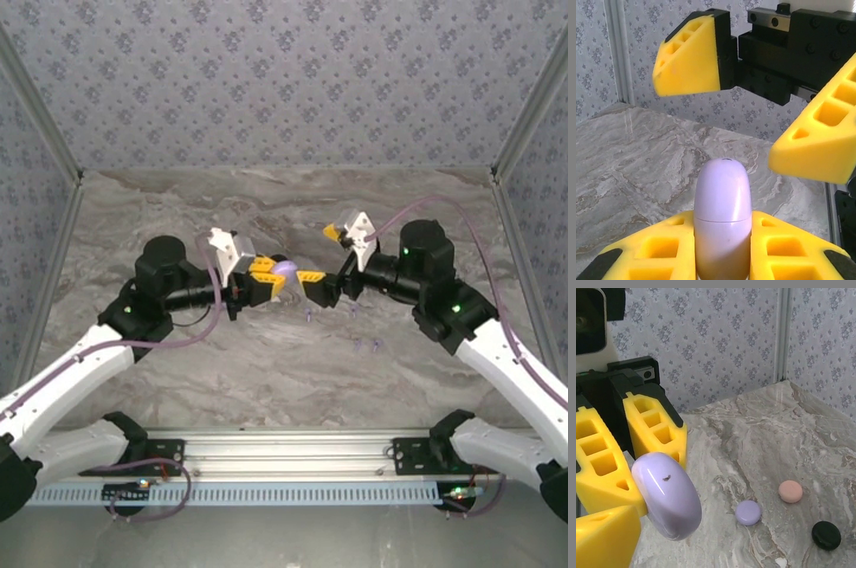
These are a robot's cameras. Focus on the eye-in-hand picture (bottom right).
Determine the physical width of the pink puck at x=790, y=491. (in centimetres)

4.9cm

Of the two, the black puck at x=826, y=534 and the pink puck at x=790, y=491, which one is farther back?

the pink puck

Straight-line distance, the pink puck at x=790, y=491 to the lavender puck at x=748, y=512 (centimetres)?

9.9cm

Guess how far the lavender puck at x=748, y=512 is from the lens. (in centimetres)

43.0cm

